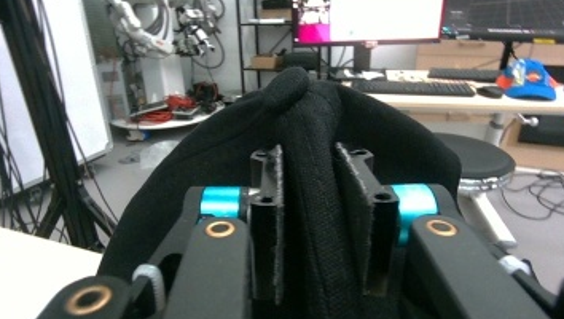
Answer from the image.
Checking point [77, 88] against point [47, 254], the farther from the camera turns out to be point [77, 88].
In camera coordinates, point [86, 117] has a depth of 2.18 m.
The distance between the lens and point [340, 8] is 1.44 m.
The distance between the lens and point [558, 93] is 1.24 m.
A straight line from point [340, 8] to point [47, 254] would be 1.35 m long.
Seen from the camera, point [242, 26] lies at a depth of 2.96 m.
